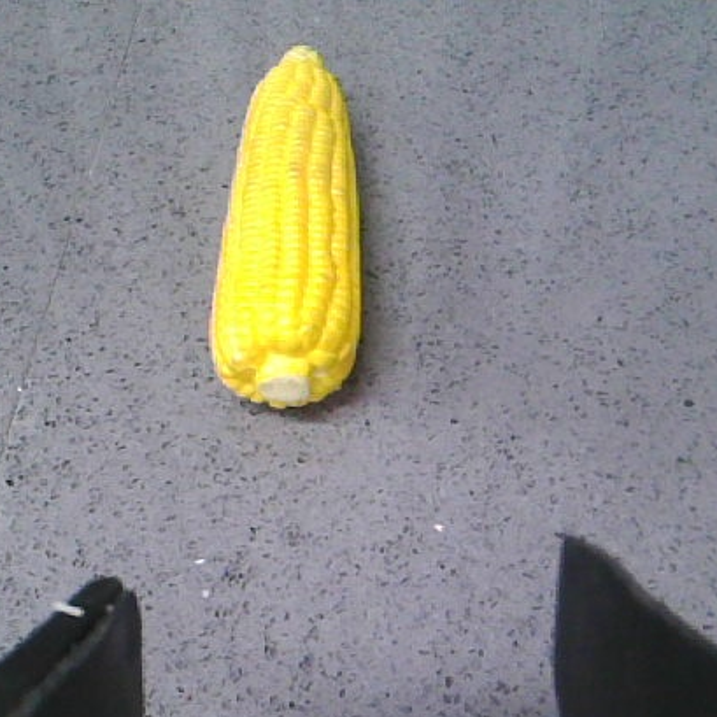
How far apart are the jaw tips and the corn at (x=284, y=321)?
About 17 centimetres.

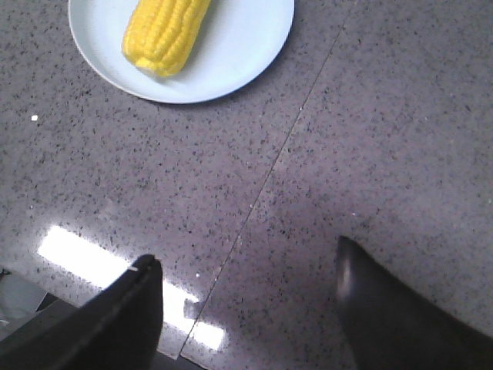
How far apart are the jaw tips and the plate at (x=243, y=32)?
About 26 centimetres.

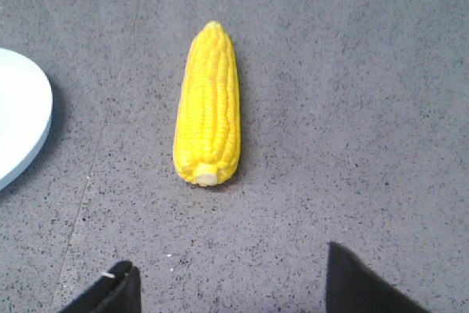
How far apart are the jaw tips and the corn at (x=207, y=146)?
About 17 centimetres.

